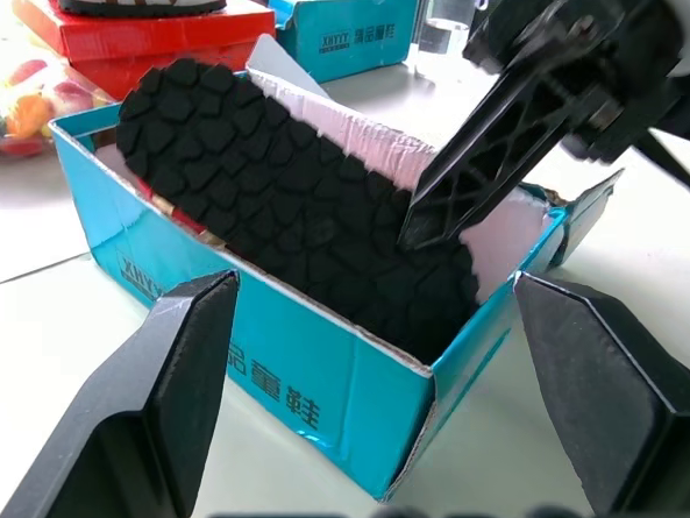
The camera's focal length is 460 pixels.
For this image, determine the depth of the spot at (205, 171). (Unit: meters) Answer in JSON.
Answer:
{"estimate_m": 0.18}
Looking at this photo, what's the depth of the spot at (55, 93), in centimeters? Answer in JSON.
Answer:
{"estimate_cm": 33}
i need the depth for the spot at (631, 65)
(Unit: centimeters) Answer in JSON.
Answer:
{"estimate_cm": 14}
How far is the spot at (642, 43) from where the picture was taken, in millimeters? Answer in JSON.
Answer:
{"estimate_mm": 133}
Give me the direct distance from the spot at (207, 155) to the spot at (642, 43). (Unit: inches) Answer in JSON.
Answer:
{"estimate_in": 6}
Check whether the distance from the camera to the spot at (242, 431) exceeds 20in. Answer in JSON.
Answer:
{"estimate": false}
